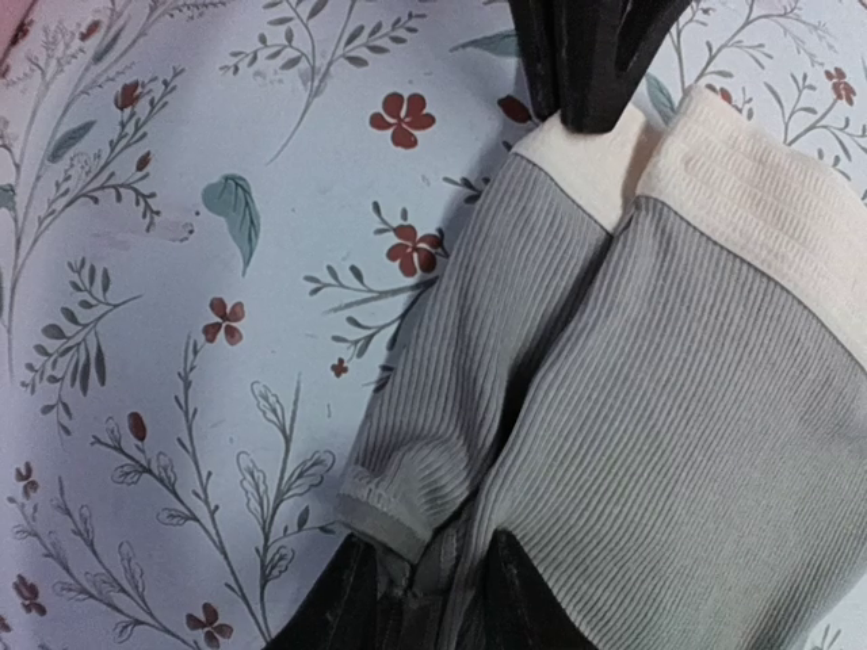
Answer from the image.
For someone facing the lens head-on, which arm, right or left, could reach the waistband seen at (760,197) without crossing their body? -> left
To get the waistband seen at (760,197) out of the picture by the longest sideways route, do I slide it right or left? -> left
